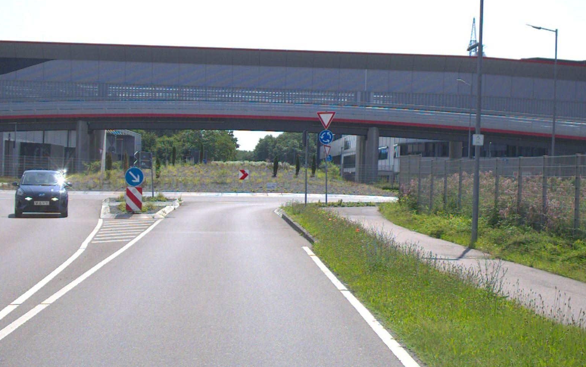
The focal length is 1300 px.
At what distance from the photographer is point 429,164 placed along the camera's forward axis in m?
45.8

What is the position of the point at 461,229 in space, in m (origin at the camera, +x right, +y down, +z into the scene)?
(4.19, 1.14, 32.35)

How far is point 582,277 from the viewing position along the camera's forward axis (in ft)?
67.7

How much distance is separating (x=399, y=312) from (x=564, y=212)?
1424 centimetres

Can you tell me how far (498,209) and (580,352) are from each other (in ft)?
78.5

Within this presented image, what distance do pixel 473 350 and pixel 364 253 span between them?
37.9 ft

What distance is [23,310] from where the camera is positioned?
13870mm

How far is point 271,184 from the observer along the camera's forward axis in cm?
6892

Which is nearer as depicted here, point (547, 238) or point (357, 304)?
point (357, 304)

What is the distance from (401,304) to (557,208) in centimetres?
1452

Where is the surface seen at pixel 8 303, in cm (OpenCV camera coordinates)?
(-320, 133, 1449)

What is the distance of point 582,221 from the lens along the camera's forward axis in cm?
2528

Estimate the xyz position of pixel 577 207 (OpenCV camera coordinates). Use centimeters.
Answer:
(565, 48, 2584)

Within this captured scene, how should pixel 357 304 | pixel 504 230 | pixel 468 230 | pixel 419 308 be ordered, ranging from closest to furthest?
pixel 419 308 → pixel 357 304 → pixel 504 230 → pixel 468 230

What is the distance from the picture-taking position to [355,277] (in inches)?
710

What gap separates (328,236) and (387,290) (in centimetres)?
1038

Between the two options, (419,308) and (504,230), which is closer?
(419,308)

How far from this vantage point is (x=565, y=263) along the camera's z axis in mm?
22094

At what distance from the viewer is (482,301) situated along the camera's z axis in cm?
1366

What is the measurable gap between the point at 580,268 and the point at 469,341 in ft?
36.3

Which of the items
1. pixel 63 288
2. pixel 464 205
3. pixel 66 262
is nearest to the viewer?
pixel 63 288

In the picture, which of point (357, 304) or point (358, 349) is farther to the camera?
point (357, 304)

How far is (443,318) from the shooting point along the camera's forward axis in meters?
12.9
